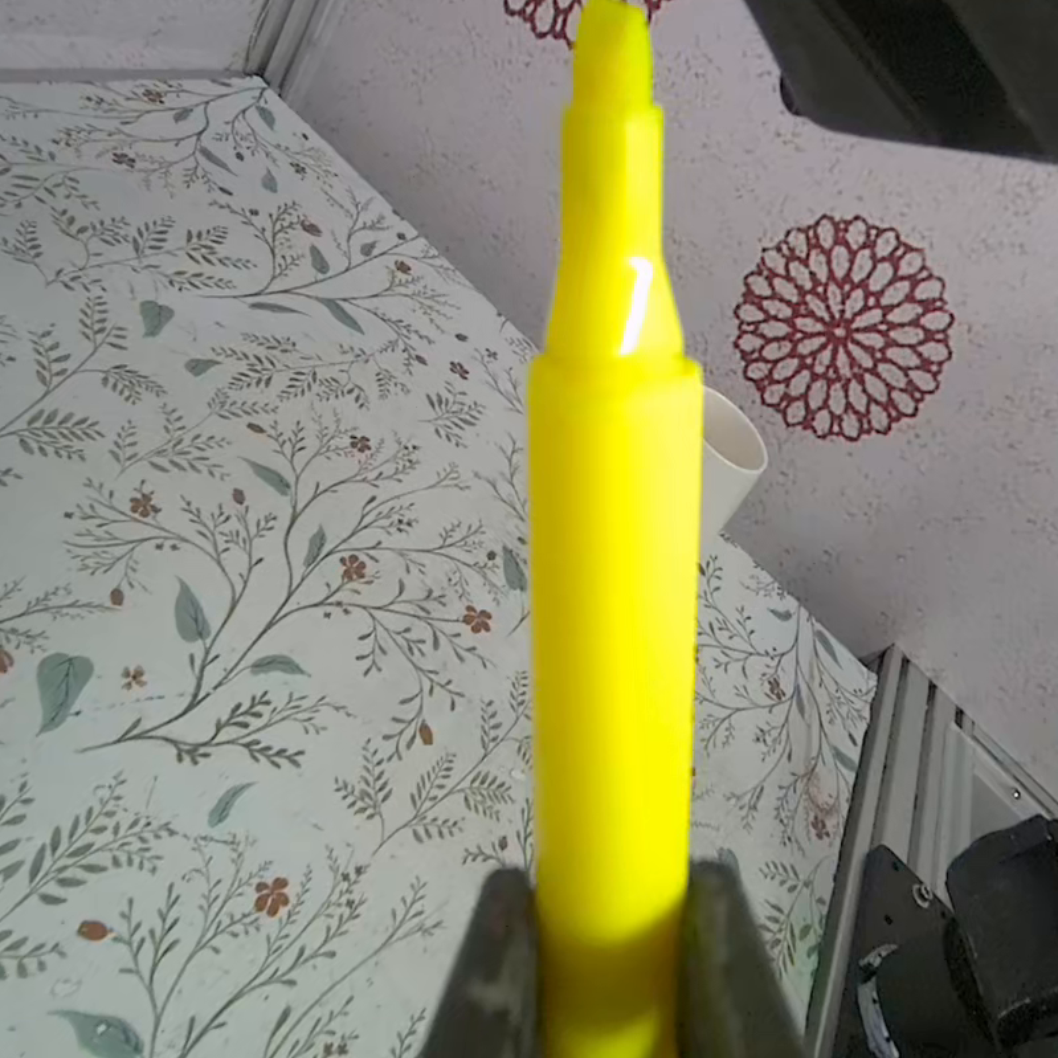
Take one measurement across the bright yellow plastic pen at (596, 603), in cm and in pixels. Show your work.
True span ≈ 1.3 cm
Opposite edges: (532, 603), (695, 603)
Apparent span = 695 - 532 = 163 px
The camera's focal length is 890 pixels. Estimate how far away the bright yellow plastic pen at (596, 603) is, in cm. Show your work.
Distance from the camera = focal length · true span / apparent span = 890 · 1.3 / 163 = 7.1 cm
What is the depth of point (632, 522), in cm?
6.9
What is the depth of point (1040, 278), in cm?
64.1
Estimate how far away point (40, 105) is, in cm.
58.2
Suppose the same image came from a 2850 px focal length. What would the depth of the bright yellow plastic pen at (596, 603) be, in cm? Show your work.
Distance from the camera = focal length · true span / apparent span = 2850 · 1.3 / 163 = 22.7 cm
